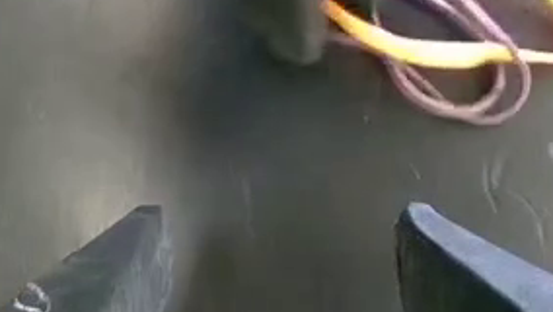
The camera is separated from the spot at (12, 30) by 17.1 cm.
Measured point to point, the spot at (466, 94) and the spot at (12, 30) are 12.7 cm apart.
The 3D distance between the spot at (370, 45) and the spot at (213, 75) comes to 4.3 cm.
Along the camera's viewing axis, the spot at (213, 75) is 17.3 cm out.
The photo places the spot at (318, 223) at a depth of 16.7 cm.
Measured in 3D, the distance from the spot at (222, 231) to the spot at (236, 106) is 3.4 cm.
Along the camera's viewing axis, the spot at (222, 231) is 16.4 cm out.
The spot at (236, 106) sits 17.2 cm from the camera.
